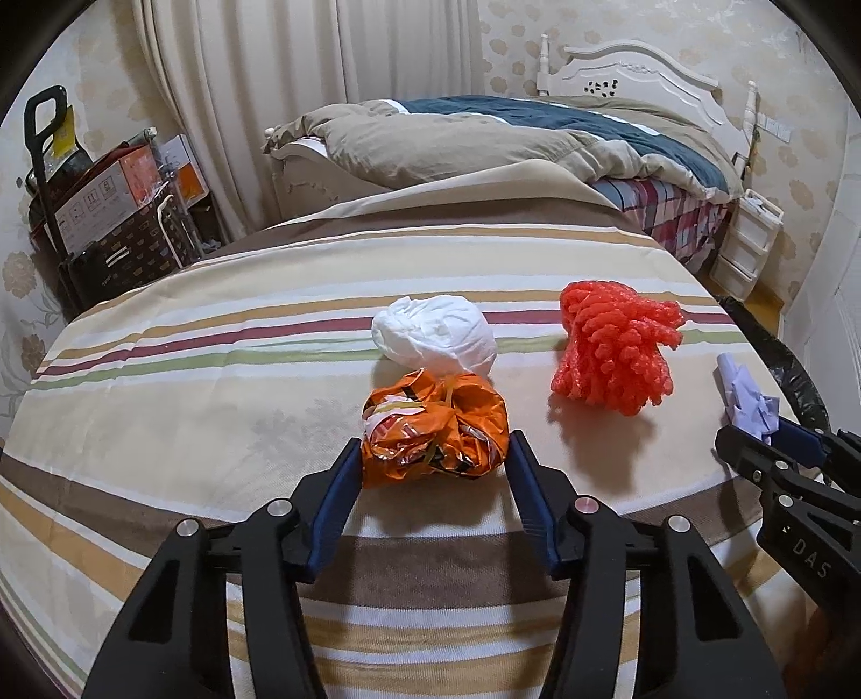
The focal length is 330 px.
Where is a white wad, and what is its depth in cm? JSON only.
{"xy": [436, 336], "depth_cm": 13.4}
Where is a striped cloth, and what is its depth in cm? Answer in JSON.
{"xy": [216, 366], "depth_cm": 17.4}
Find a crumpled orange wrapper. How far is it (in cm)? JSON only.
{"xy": [436, 430], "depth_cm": 10.0}
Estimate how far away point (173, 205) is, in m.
0.831
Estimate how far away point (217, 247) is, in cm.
139.4
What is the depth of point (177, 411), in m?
0.152
